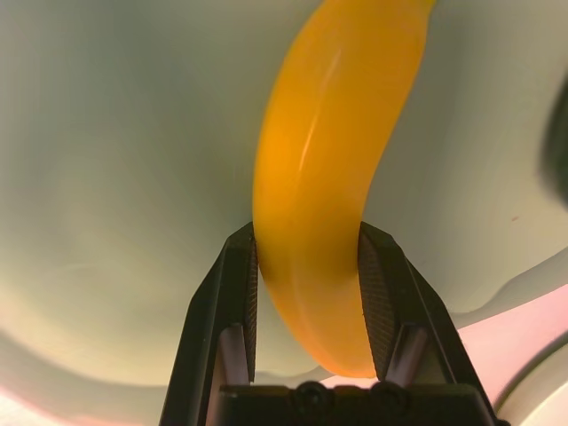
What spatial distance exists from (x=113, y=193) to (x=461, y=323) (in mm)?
181

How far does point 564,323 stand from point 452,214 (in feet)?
0.42

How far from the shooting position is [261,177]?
102 millimetres

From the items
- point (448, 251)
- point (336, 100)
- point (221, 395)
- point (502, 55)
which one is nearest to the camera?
point (221, 395)

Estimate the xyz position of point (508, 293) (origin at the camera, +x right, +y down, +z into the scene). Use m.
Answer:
(0.120, 0.042, 0.181)

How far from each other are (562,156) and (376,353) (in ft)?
0.40

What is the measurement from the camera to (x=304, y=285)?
0.371ft

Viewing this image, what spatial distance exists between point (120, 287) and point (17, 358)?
0.178ft

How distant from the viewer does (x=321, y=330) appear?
127mm

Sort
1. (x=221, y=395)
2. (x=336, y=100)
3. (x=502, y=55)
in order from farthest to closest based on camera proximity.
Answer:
(x=502, y=55) → (x=336, y=100) → (x=221, y=395)

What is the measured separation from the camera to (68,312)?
0.445ft

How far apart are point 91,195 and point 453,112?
0.13m

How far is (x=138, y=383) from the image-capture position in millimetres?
160

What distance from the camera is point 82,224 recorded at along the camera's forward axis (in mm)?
121

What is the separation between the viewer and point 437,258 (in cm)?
15.9

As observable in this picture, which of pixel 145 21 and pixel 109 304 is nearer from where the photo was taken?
pixel 145 21

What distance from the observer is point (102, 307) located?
0.451 ft

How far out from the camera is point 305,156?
9.4 cm

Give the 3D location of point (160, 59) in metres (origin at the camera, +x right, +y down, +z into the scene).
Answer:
(-0.035, -0.045, 0.101)

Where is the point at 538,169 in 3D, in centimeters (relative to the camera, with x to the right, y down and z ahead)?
(11.0, -1.9, 14.7)

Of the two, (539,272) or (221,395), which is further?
(539,272)

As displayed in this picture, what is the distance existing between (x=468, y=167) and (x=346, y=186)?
0.221 feet
